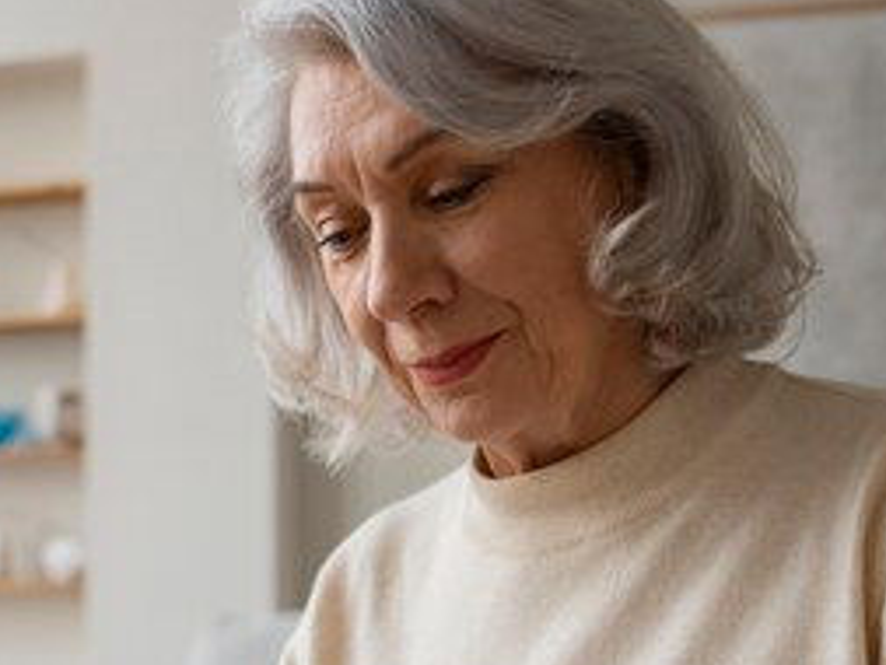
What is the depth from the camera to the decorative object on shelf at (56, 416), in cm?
534.8
